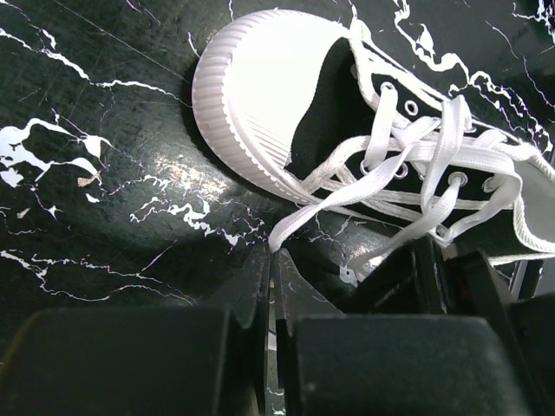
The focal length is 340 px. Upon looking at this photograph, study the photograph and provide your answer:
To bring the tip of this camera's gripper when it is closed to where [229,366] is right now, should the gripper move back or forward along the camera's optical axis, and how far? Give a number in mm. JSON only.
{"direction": "back", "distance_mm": 110}

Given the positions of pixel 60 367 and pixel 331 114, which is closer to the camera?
pixel 60 367

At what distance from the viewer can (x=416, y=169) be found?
161 millimetres

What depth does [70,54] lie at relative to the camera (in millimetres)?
146

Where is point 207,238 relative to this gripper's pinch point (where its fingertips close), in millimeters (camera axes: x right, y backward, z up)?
(-36, -31, 5)

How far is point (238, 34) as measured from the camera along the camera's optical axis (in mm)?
145

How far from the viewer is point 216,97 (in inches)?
5.63

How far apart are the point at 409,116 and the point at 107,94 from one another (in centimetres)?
14.7

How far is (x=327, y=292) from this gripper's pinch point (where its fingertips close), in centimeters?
8.5

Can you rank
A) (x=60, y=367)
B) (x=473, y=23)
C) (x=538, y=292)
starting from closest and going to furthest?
(x=60, y=367) → (x=473, y=23) → (x=538, y=292)

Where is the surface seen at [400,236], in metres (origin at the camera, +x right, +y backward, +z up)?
(0.063, -0.176, -0.013)

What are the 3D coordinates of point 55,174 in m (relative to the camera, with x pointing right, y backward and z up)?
(-0.098, -0.146, 0.016)

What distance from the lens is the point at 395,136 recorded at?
16.3 cm

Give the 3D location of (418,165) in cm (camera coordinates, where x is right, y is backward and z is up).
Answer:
(6.7, -16.1, 2.2)

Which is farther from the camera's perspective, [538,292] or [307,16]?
[538,292]

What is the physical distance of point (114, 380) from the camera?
30 millimetres

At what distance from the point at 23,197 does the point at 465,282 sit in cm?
19.4

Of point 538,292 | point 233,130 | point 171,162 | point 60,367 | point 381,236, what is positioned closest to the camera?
point 60,367

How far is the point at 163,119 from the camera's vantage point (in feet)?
0.542

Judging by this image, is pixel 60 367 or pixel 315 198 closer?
pixel 60 367

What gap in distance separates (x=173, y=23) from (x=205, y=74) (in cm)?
4.1

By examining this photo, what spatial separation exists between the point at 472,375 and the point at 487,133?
163 millimetres

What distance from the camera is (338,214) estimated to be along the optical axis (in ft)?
0.716

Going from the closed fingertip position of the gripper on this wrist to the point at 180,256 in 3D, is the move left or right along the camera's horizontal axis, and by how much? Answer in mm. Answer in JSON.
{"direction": "left", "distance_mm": 49}

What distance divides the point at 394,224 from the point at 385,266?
23 mm

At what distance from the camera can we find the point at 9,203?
14.0cm

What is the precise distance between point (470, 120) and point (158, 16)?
0.525 ft
